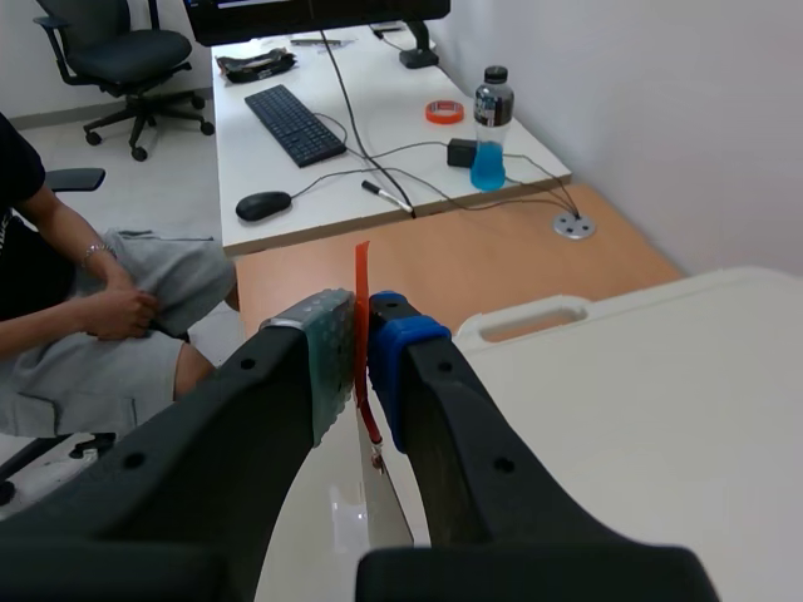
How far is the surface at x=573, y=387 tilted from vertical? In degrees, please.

90°

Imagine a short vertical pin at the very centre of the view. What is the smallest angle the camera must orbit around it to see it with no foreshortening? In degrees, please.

47°

